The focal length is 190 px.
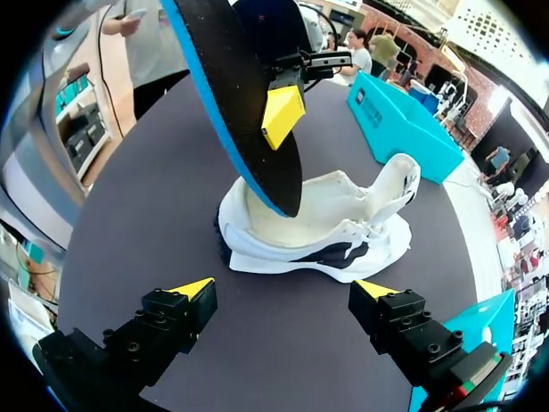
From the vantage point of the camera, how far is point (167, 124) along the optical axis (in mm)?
377

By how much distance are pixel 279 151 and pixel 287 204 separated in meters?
0.038

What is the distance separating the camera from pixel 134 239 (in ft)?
0.738

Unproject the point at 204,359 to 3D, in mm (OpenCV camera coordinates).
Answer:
(-89, 184, 159)

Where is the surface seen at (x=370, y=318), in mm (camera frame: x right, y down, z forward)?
(45, 54, 69)

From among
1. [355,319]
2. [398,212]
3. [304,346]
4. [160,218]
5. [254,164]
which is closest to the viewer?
[254,164]

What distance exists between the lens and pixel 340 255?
0.660ft

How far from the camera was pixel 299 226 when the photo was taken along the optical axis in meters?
0.210

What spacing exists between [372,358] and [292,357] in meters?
0.126

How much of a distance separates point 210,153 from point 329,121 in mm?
336

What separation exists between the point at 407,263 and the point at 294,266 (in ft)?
0.740

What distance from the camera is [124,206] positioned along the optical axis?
24.9 centimetres

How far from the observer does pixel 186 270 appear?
0.718 ft

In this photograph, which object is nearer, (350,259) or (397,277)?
(350,259)

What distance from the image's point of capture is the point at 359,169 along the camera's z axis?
0.381 meters

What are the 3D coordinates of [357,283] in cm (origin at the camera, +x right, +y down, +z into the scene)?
(4.8, 4.4, 9.4)

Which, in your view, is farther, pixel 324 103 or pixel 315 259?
pixel 324 103

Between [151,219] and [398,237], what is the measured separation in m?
0.367

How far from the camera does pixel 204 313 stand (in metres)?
0.084

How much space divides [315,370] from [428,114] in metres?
0.818

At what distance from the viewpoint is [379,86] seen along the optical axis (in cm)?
52.4

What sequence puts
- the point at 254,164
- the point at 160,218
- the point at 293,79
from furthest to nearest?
the point at 160,218
the point at 293,79
the point at 254,164

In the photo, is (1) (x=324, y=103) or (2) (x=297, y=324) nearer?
(2) (x=297, y=324)
